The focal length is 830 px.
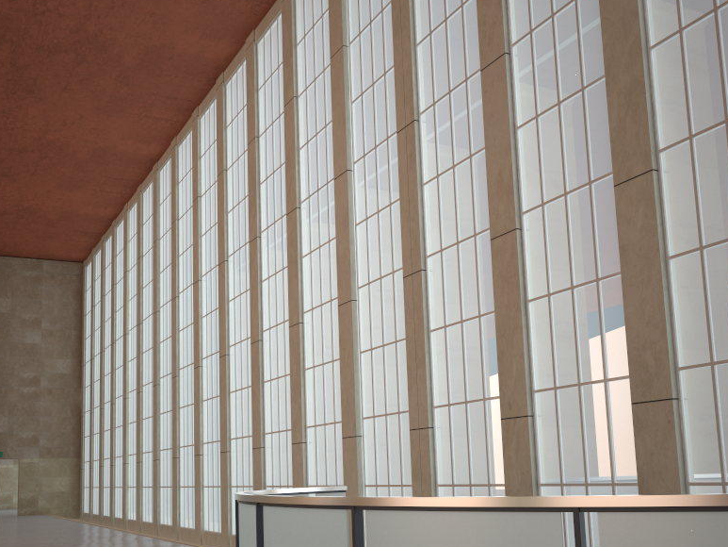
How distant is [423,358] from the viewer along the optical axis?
18.3m

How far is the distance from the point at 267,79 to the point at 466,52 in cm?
1177

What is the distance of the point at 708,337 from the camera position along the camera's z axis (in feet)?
39.3

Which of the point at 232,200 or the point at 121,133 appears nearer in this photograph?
the point at 232,200

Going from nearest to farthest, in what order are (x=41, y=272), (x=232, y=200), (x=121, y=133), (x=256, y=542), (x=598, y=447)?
(x=256, y=542) < (x=598, y=447) < (x=232, y=200) < (x=121, y=133) < (x=41, y=272)

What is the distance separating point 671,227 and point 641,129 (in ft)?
5.45

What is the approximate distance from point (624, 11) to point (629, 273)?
4.21 meters

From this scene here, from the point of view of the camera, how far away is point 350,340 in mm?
21411

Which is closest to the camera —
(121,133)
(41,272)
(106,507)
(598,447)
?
(598,447)

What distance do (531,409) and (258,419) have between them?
13482 mm

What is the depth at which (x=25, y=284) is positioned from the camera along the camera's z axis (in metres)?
56.3

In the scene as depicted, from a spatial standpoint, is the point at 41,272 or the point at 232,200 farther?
the point at 41,272

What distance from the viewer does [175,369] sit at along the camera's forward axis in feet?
117

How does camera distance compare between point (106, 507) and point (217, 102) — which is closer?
point (217, 102)

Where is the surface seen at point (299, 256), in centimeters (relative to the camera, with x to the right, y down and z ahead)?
(-194, -48, 2486)

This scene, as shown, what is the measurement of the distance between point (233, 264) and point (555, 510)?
2492 cm

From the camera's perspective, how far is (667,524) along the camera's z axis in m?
5.97

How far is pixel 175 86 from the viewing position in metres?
33.5

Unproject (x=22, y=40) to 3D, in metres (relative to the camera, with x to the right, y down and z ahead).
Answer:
(-11.95, -8.10, 29.64)

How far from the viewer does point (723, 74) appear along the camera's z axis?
40.3 feet

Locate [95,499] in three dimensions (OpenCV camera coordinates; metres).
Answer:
(-16.82, 14.08, 50.57)

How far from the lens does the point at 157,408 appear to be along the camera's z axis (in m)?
38.1

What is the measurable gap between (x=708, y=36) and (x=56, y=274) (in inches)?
2050
